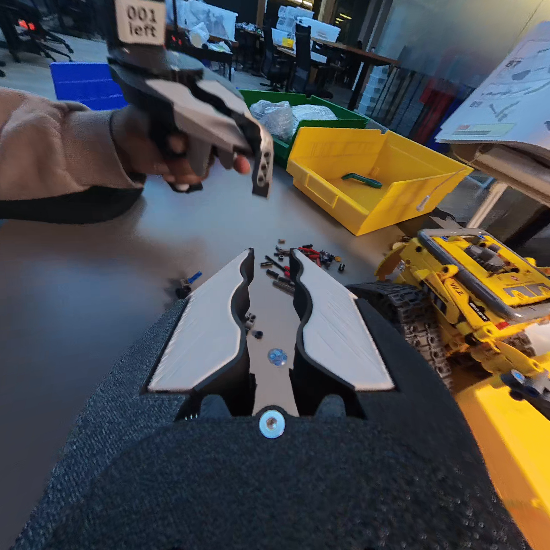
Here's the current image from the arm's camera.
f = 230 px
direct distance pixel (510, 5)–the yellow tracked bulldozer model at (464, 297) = 17.3 feet
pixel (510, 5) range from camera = 9.6 feet
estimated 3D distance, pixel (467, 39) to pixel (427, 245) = 17.6 feet
